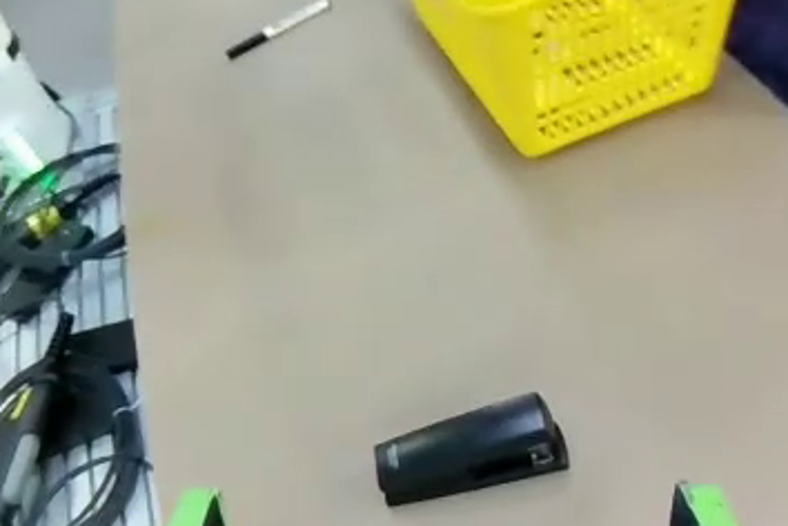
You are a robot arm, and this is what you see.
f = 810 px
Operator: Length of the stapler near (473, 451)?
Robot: about 4.5 inches
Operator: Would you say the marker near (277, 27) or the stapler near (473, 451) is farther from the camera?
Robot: the marker
